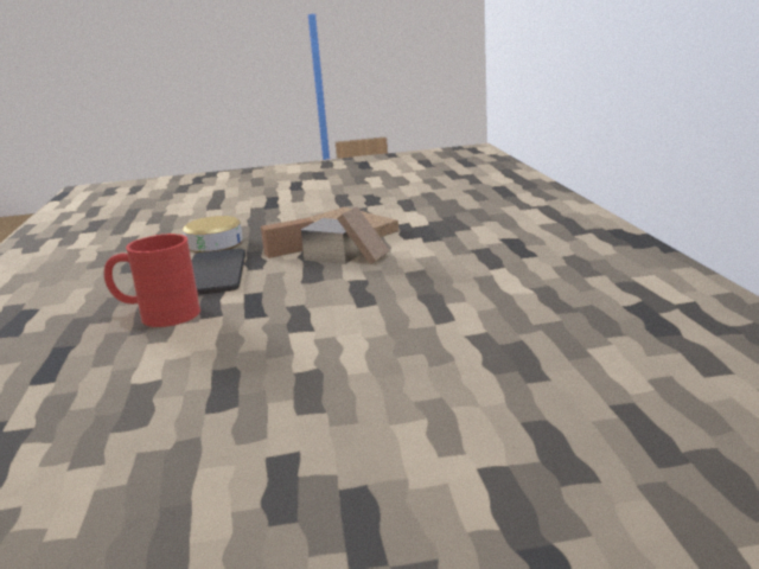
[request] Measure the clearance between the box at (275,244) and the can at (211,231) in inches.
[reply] 2.5 inches.
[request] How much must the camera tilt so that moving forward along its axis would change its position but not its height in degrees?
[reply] 21 deg.
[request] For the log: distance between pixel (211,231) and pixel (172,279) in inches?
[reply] 10.1 inches.
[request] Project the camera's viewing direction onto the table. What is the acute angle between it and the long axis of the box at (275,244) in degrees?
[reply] 68 deg.
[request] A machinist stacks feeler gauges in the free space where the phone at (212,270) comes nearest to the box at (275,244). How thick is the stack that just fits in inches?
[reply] 1.1 inches.
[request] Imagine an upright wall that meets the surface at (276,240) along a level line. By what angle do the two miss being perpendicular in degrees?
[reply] 90 deg.
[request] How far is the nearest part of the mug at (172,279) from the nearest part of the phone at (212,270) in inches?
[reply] 0.9 inches.
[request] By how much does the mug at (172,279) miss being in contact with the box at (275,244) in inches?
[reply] 6.7 inches.
